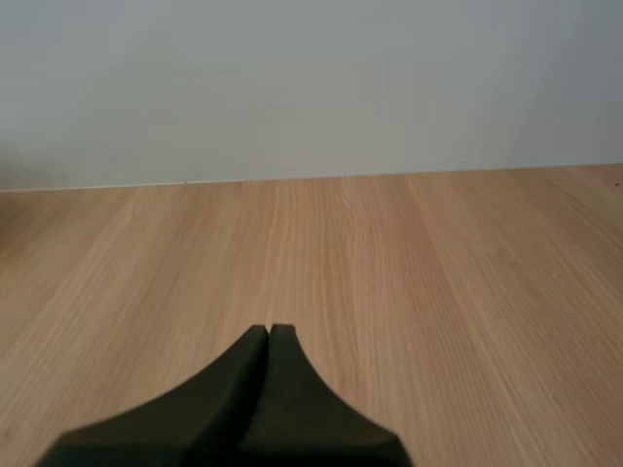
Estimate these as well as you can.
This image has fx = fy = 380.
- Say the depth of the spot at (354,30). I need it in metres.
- It's roughly 0.384 m from the lens.
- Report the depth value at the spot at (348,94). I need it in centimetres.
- Approximately 42.6 cm.
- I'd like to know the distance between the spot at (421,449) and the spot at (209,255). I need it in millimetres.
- I'd say 251 mm.
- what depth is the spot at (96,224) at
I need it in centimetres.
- I'd estimate 42.7 cm.
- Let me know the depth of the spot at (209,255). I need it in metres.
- I'd say 0.373 m.
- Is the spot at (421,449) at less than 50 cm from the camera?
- yes
